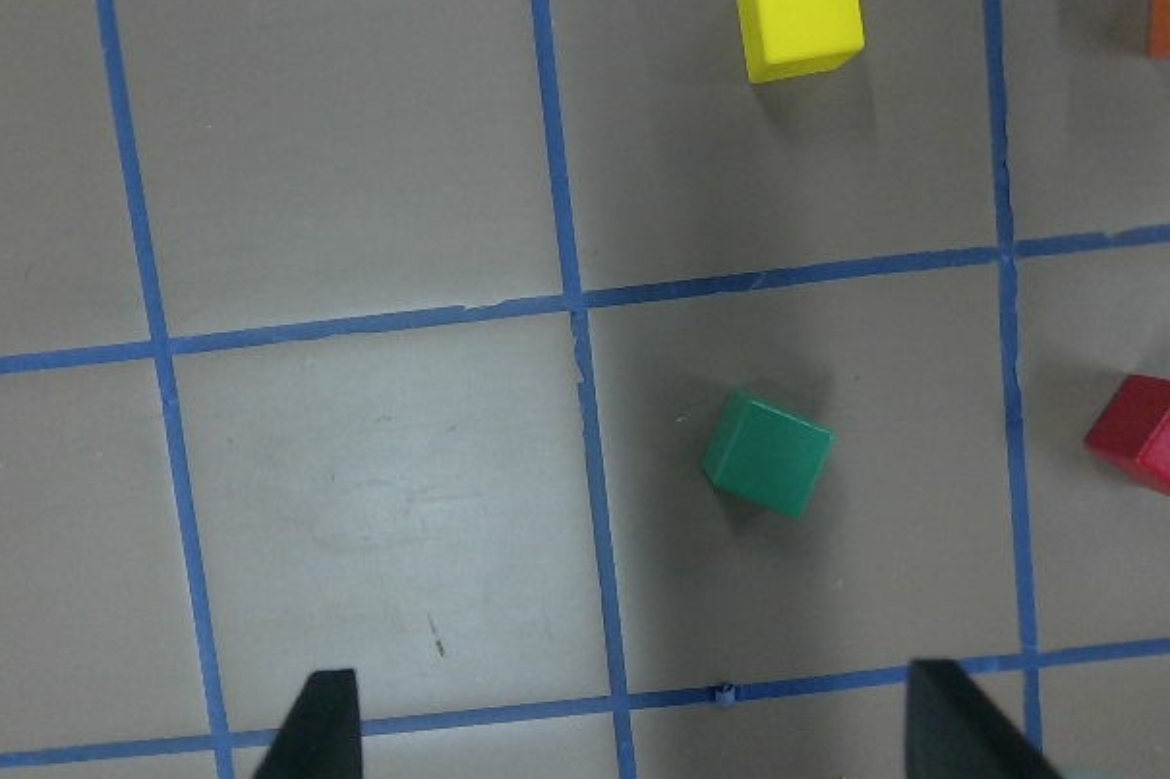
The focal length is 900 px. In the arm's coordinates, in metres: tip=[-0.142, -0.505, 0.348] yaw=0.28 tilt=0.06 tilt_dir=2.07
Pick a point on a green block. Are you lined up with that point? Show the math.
Green block: pixel (768, 455)
Spot straight below the gripper: (591, 426)
Error right in the picture ≈ 0.092 m
Error up in the picture ≈ -0.011 m
Picture right, in the arm's axes = (cos(yaw), sin(yaw)) = (cos(0.28), sin(0.28)) = (0.961, 0.276)
Picture up, in the arm's axes = (-sin(yaw), cos(yaw)) = (-0.276, 0.961)
Move = error right × picture right + error up × picture up = 0.092 × (0.961, 0.276) + (-0.011) × (-0.276, 0.961) = (0.091, 0.015) m
Goal = tip + move = (-0.142, -0.505) + (0.091, 0.015) = (-0.051, -0.490) m
Distance to move = √(0.091² + 0.015²) = 0.092 m
Lined up (within 0.02 m)? 0.092 ≥ 0.02, so no
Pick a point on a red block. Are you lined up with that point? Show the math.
Red block: pixel (1128, 435)
Spot straight below the gripper: (591, 426)
Error right in the picture ≈ 0.289 m
Error up in the picture ≈ -0.007 m
Picture right, in the arm's axes = (cos(yaw), sin(yaw)) = (cos(0.28), sin(0.28)) = (0.961, 0.276)
Picture up, in the arm's axes = (-sin(yaw), cos(yaw)) = (-0.276, 0.961)
Move = error right × picture right + error up × picture up = 0.289 × (0.961, 0.276) + (-0.007) × (-0.276, 0.961) = (0.280, 0.073) m
Goal = tip + move = (-0.142, -0.505) + (0.280, 0.073) = (0.138, -0.432) m
Distance to move = √(0.280² + 0.073²) = 0.289 m
Lined up (within 0.02 m)? 0.289 ≥ 0.02, so no
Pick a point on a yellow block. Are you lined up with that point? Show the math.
Yellow block: pixel (797, 2)
Spot straight below the gripper: (591, 426)
Error right in the picture ≈ 0.105 m
Error up in the picture ≈ 0.217 m
Picture right, in the arm's axes = (cos(yaw), sin(yaw)) = (cos(0.28), sin(0.28)) = (0.961, 0.276)
Picture up, in the arm's axes = (-sin(yaw), cos(yaw)) = (-0.276, 0.961)
Move = error right × picture right + error up × picture up = 0.105 × (0.961, 0.276) + 0.217 × (-0.276, 0.961) = (0.041, 0.238) m
Goal = tip + move = (-0.142, -0.505) + (0.041, 0.238) = (-0.101, -0.267) m
Distance to move = √(0.041² + 0.238²) = 0.242 m
Lined up (within 0.02 m)? 0.242 ≥ 0.02, so no
